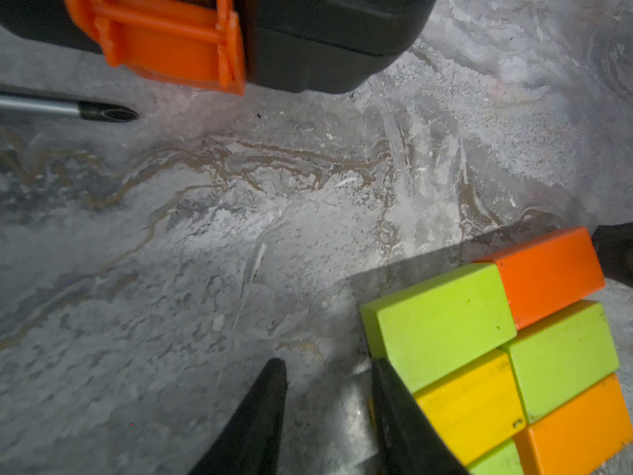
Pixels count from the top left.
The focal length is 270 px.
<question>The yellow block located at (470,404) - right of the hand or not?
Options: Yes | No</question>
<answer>Yes</answer>
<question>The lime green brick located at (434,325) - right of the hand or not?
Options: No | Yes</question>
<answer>Yes</answer>
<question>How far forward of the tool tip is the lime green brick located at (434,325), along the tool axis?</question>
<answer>0.9 centimetres</answer>
